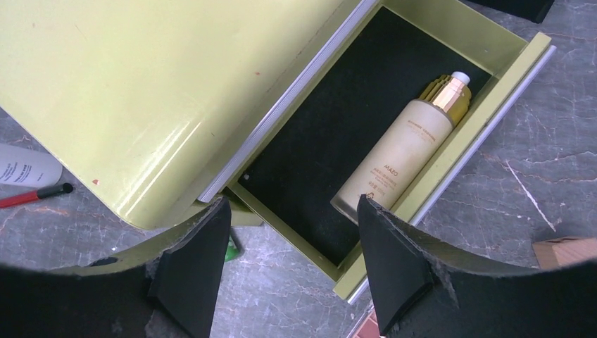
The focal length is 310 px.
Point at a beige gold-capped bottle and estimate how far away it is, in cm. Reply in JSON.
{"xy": [426, 122], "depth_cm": 23.9}
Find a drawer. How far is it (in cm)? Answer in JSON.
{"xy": [403, 41], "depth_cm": 29.5}
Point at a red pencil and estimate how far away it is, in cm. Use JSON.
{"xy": [55, 190], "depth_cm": 36.1}
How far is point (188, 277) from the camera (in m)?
0.090
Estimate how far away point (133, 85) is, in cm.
14.2
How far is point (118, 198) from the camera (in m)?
0.139
